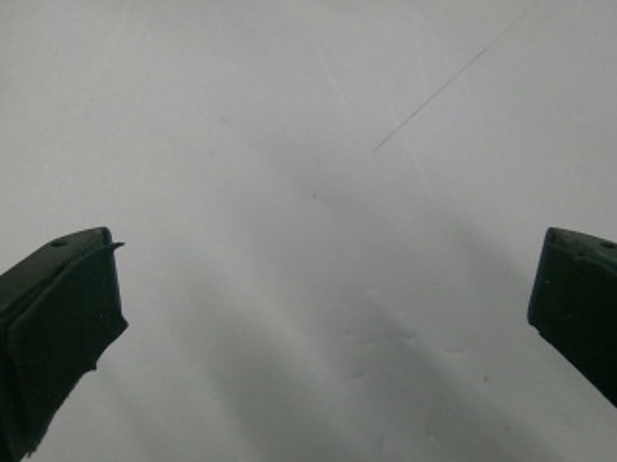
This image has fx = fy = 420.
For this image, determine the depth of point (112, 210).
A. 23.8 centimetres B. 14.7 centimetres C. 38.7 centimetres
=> B
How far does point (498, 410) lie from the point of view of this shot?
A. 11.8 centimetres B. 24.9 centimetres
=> A
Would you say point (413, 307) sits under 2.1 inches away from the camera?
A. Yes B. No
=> B
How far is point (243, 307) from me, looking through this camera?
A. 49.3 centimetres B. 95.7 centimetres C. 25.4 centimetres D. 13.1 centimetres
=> D
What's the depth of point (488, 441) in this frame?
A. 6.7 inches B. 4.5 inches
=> B
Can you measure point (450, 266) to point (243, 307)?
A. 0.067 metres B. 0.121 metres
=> A
